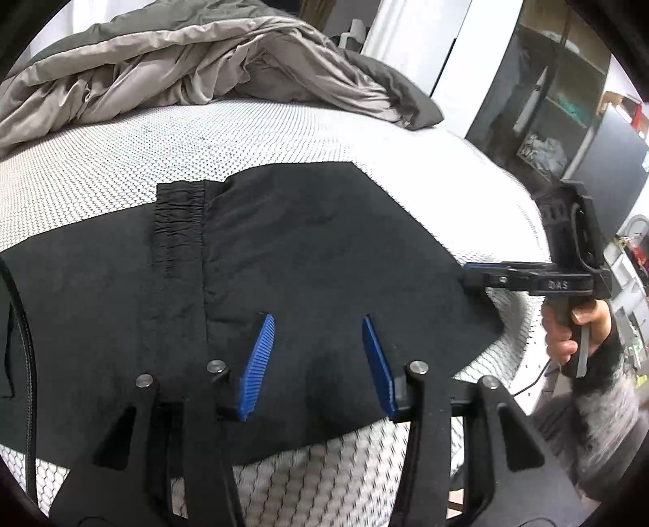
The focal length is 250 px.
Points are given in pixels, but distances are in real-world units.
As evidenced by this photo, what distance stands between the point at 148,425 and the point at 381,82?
100.5 cm

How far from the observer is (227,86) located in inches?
20.37

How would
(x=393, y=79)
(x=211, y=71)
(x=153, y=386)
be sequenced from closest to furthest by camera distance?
(x=153, y=386) → (x=211, y=71) → (x=393, y=79)

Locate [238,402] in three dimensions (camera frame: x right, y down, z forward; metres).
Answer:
(-0.026, 0.048, 0.070)

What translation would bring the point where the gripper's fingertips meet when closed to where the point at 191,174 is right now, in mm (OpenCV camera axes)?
(-171, -148, 166)

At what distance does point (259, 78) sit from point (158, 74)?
28.4cm

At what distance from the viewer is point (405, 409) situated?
0.062 m

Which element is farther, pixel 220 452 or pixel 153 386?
pixel 153 386

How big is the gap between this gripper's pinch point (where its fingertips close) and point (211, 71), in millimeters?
661

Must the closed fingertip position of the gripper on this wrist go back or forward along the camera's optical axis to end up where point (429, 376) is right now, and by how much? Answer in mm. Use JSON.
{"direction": "back", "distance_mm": 62}

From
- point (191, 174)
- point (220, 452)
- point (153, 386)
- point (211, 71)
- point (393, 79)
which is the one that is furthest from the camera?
point (393, 79)

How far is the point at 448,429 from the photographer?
1.83 inches

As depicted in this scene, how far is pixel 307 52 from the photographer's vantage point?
495mm

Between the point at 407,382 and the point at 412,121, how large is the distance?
3.077ft

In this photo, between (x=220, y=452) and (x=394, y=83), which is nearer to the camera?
(x=220, y=452)

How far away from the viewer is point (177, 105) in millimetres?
483

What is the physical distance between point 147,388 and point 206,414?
30 millimetres

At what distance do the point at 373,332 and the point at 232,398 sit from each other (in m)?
0.063

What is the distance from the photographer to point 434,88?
1.997 m

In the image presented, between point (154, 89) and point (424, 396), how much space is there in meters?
0.702

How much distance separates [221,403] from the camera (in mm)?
68

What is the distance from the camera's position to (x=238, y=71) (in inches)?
19.47

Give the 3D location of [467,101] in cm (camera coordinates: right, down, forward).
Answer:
(152.8, -161.2, 188.3)

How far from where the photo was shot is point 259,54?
47.9cm

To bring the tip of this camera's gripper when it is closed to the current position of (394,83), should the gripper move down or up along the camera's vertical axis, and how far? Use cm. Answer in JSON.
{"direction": "up", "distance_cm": 66.8}

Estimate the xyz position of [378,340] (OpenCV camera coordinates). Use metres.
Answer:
(0.024, 0.033, 0.096)
